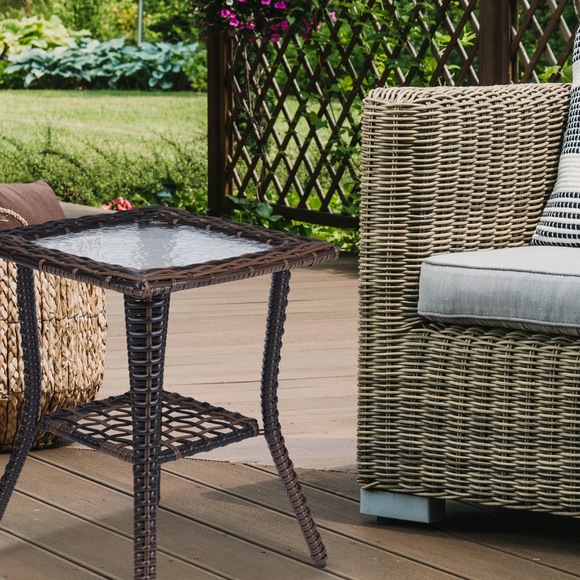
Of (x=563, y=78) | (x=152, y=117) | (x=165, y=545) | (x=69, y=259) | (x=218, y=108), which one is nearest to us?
(x=69, y=259)

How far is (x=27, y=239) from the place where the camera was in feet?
9.70

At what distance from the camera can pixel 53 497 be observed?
361cm

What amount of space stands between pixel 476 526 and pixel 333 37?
4.86 m

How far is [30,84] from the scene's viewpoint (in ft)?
66.1

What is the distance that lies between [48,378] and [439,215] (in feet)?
3.34

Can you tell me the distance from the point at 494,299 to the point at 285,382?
1910mm

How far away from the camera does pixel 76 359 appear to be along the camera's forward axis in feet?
13.5

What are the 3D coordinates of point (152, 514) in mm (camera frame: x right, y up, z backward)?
(-171, -279, -2668)

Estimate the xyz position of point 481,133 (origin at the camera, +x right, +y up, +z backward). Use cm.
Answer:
(30, 24, -337)

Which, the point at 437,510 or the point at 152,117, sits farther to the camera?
the point at 152,117

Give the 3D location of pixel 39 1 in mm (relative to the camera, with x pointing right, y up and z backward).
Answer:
(-3178, 3659, -27309)

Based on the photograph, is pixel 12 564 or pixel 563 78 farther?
pixel 563 78

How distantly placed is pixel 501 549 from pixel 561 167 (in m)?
0.73

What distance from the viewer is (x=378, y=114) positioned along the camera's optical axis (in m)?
3.26

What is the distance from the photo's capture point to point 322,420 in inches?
174

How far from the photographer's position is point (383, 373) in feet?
10.9

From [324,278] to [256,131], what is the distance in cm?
172

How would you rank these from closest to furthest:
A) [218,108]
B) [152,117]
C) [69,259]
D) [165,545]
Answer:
1. [69,259]
2. [165,545]
3. [218,108]
4. [152,117]

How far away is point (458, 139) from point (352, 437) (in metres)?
1.08

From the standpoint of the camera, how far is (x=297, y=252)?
2.82 meters

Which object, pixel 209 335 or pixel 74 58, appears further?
pixel 74 58

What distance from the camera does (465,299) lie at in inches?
123
